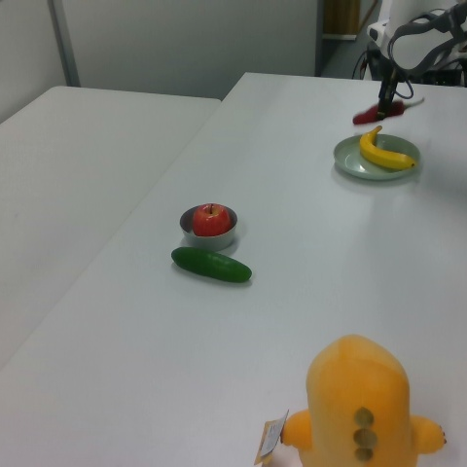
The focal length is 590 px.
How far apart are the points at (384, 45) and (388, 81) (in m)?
0.089
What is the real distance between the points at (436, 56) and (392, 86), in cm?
23.7
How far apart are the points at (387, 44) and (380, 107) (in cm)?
16.3
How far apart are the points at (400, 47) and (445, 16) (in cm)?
10.6
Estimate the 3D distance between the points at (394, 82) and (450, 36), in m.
0.277
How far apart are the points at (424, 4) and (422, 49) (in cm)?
12.7
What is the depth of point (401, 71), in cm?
133.3
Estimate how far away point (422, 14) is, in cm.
120.8
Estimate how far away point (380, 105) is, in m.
1.392
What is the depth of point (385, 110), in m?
1.408
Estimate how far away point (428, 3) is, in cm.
118.6
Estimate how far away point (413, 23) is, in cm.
115.8
